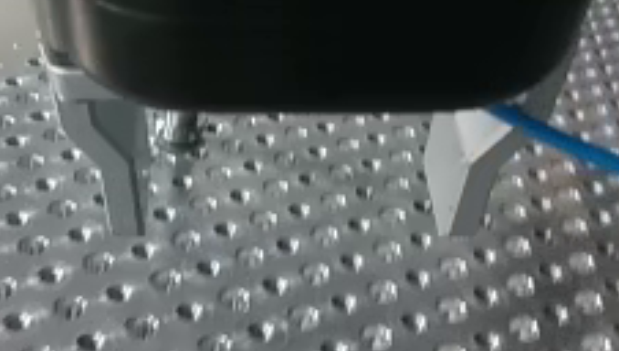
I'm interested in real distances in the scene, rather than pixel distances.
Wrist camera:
point [319, 130] to point [562, 207] dist	4 inches.
d(point [579, 105], point [256, 250])	8 inches.
depth difference (point [527, 154] farther than point [256, 250])	3 inches.
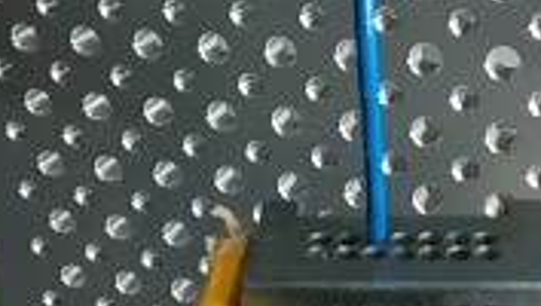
point [25, 56] to point [349, 209] dist	4 inches.
d(point [111, 38], point [53, 169])	2 inches.
depth difference (point [111, 38] farther than point [511, 29])	2 inches.
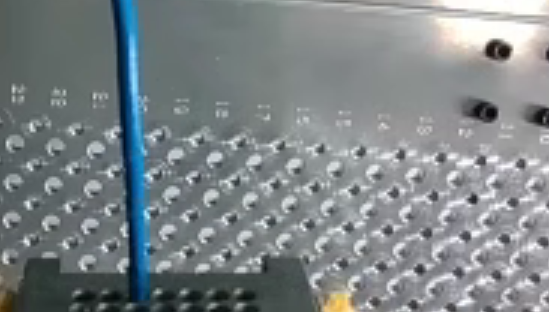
point [481, 70] to point [304, 7] dist	4 inches.
d(point [28, 232], point [523, 19])	10 inches.
